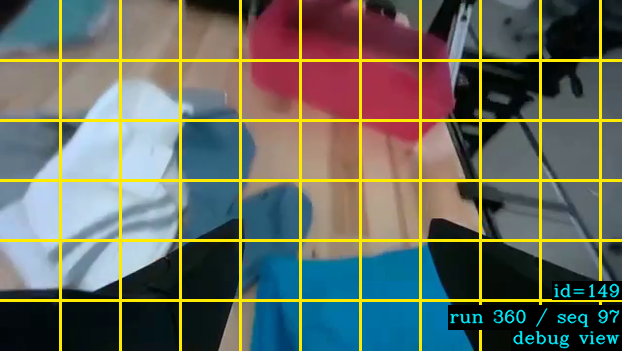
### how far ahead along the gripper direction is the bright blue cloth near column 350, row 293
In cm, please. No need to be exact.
12 centimeters.

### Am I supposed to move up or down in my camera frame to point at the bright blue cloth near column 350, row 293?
Down.

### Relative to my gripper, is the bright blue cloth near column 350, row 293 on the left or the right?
Right.

